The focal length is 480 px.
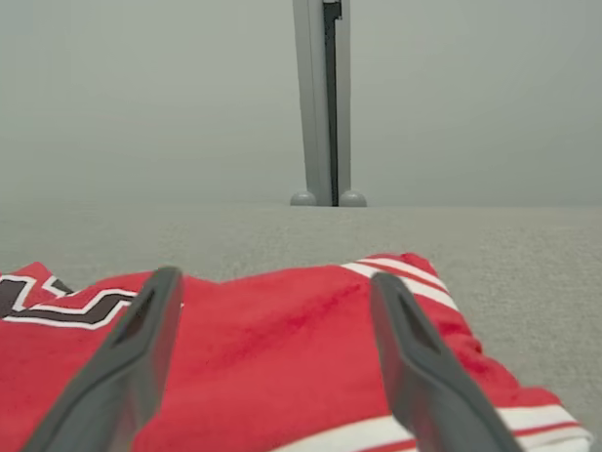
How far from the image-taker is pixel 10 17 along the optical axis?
640 mm

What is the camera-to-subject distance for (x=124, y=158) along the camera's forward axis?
28.21 inches

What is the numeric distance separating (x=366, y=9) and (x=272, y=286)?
1.507 ft

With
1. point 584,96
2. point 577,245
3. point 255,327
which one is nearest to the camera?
point 255,327

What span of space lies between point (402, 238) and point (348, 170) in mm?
344

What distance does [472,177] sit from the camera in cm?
64.4

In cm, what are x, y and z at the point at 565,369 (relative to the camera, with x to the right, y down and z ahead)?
(12.0, 6.5, 21.6)

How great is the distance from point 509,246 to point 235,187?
18.13 inches

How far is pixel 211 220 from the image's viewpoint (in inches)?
15.12

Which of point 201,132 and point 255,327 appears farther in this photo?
point 201,132

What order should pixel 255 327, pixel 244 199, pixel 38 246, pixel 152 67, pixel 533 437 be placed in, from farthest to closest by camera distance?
pixel 244 199 → pixel 152 67 → pixel 38 246 → pixel 255 327 → pixel 533 437

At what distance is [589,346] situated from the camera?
0.23 meters

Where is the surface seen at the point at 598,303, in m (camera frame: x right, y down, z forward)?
(0.159, 0.041, 0.257)

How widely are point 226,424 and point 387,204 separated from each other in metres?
0.56

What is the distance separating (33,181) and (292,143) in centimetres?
44.0

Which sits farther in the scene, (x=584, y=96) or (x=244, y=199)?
(x=244, y=199)

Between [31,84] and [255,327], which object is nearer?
[255,327]

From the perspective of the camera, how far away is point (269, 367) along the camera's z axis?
0.570ft

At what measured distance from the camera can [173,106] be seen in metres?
0.66

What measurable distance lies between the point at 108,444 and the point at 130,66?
66.3 centimetres

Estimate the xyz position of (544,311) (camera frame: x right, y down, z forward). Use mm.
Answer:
(128, 45, 253)

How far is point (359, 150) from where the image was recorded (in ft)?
2.15

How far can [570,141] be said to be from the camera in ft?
1.96
